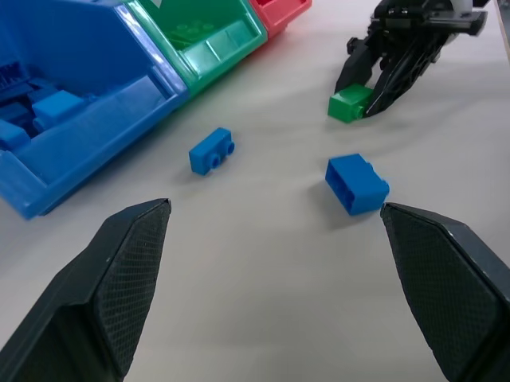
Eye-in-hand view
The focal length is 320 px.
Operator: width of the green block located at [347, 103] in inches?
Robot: About 1 inch, judging by the image.
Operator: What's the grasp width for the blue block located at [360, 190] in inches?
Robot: My estimate is 1 inch.
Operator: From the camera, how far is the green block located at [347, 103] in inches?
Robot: Around 9 inches.
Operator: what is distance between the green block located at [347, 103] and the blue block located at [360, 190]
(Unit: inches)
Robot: Estimated: 4 inches.
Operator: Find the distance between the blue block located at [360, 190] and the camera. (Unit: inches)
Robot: The depth is 7 inches.
